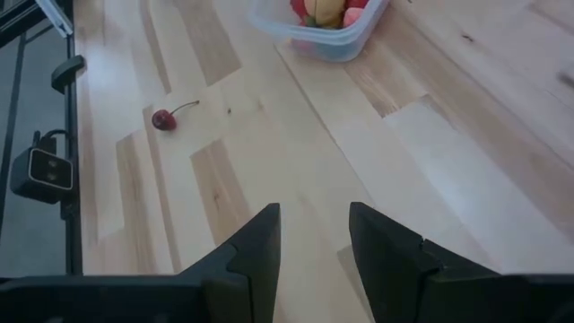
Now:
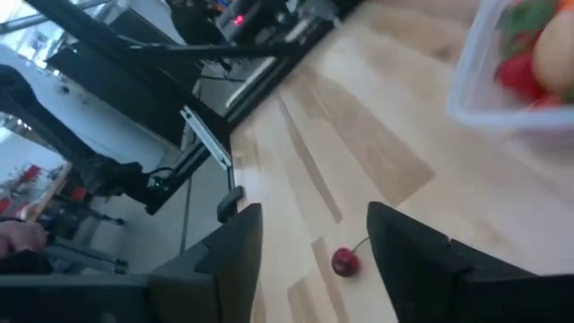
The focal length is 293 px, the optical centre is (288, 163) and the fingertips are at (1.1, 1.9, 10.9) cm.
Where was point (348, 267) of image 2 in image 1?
[165, 123]
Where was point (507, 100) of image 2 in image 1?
[290, 19]
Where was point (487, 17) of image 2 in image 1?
out of view
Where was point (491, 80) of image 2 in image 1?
[288, 3]
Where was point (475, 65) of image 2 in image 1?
out of view
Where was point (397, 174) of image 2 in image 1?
[217, 62]
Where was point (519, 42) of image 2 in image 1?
out of view
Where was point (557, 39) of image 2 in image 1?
out of view
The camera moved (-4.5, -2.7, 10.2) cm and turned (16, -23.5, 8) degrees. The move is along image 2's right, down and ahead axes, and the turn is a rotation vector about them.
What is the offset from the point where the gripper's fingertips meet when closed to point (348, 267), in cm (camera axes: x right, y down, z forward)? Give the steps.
In image 1: (165, 123)
Lens distortion: small
Corrected for the turn = (165, 123) rotated by (-16, 23.5, -8) degrees = (293, 214)
Shift in x = 293 − 348 = -55 px
Pixels from centre = 293 − 288 = 5 px
Depth = (focal length × move right − pixels from centre × move ahead) ÷ shift = (293 × (-4.5) − 5 × 10.2) ÷ (-55) = (-1318.5 − 51) ÷ (-55) = -1369.5 ÷ (-55) = 24.9 cm
Right of the camera = (x − centre x) × depth ÷ focal length = (348 − 288) × 24.9 ÷ 293 = 5.1 cm
Down from the camera = (y − centre y) × depth ÷ focal length = (267 − 163) × 24.9 ÷ 293 = 8.8 cm
Offset = (right, down, depth) − fingertips = (5.1, 8.8, 24.9) − (1.1, 1.9, 10.9) = (4.0, 6.9, 14.0) cm
Between the fingers? no
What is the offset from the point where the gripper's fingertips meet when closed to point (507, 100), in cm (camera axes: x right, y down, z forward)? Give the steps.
In image 1: (290, 19)
Lens distortion: small
Corrected for the turn = (290, 19) rotated by (-16, 23.5, -8) degrees = (397, 97)
Shift in x = 397 − 507 = -110 px
Pixels from centre = 397 − 288 = 109 px
Depth = (focal length × move right − pixels from centre × move ahead) ÷ shift = (293 × (-4.5) − 109 × 10.2) ÷ (-110) = (-1318.5 − 1111.8) ÷ (-110) = -2430.3 ÷ (-110) = 22.1 cm
Right of the camera ≈ 16.8 cm
Down from the camera ≈ -4.8 cm
Offset = (right, down, depth) − fingertips = (16.8, -4.8, 22.1) − (1.1, 1.9, 10.9) = (15.7, -6.7, 11.2) cm
Between the fingers? no
